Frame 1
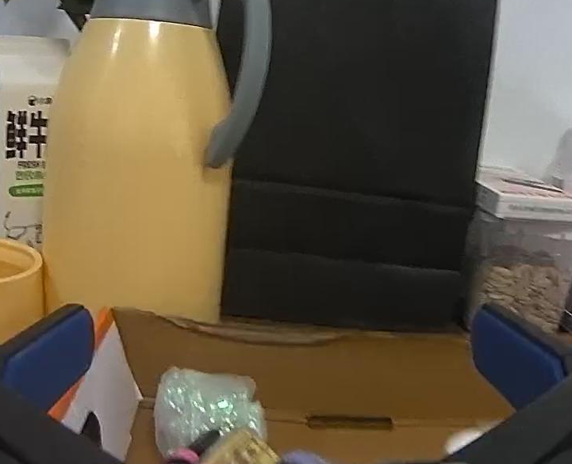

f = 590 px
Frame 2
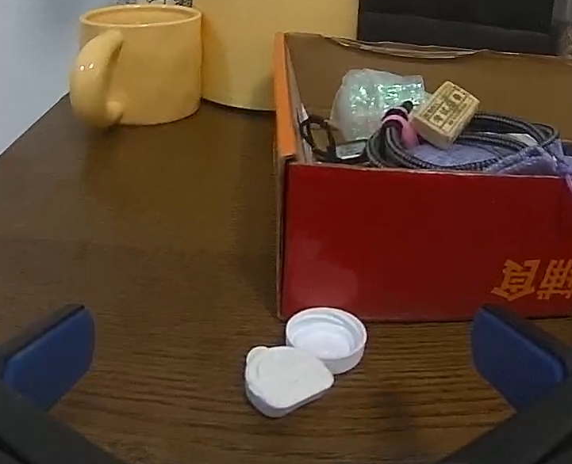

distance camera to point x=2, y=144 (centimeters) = 76.8
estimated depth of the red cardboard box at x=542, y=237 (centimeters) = 21.7
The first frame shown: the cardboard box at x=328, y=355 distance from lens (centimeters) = 37.3
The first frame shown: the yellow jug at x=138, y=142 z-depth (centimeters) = 37.0
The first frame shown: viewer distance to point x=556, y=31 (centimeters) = 60.3
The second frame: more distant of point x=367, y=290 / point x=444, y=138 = point x=444, y=138
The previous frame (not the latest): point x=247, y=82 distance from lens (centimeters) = 36.1
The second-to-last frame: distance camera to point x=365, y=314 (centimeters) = 55.5
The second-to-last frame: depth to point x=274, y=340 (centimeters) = 36.8
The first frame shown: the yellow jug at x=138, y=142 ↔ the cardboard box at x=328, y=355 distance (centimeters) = 18.3
